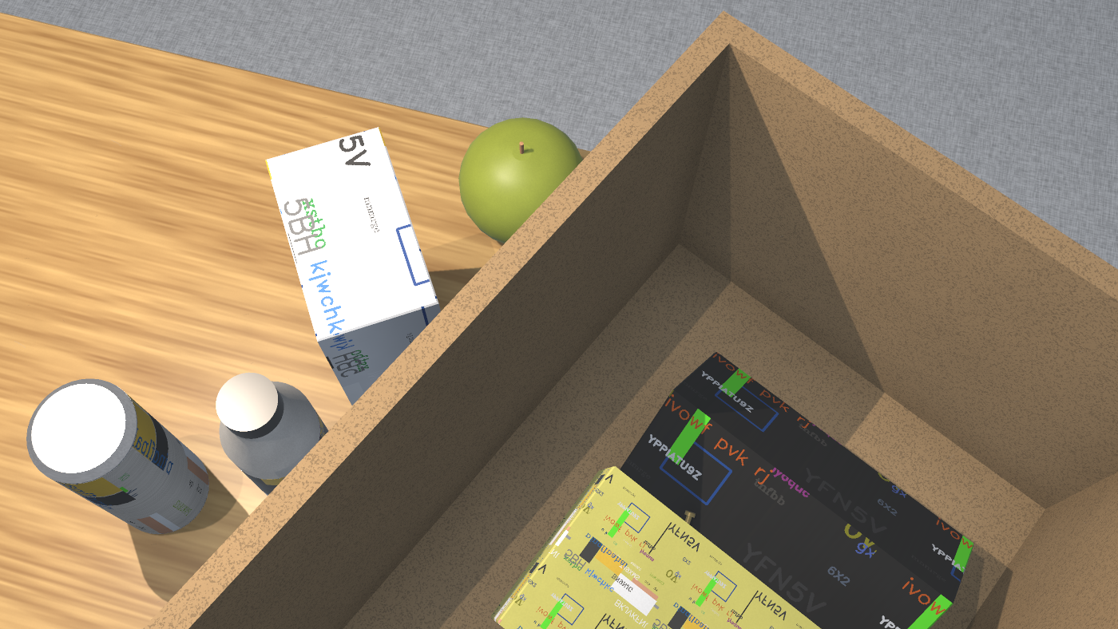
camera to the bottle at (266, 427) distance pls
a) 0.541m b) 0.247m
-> a
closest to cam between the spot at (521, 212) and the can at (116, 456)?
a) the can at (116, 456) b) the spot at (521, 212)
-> a
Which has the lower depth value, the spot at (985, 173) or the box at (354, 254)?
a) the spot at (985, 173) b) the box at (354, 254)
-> b
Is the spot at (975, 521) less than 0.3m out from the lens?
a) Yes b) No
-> b
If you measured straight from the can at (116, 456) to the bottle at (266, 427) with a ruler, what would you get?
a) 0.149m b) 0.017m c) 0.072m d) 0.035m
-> c
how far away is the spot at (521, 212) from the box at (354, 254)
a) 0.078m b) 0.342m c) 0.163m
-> c
